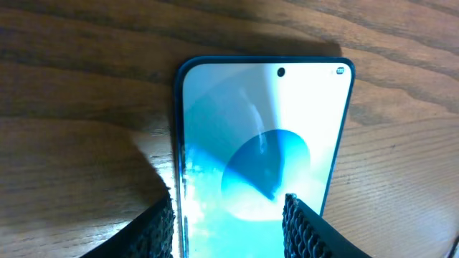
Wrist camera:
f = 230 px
Query: Am I supposed to move up or down in my camera frame to point at the phone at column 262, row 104?
1) down 2) up
Result: 2
Query: please estimate depth for the phone
1) 86 mm 2) 122 mm
Result: 1
Query: Is the phone rightward of where the gripper currently is?
1) No 2) Yes
Result: 2
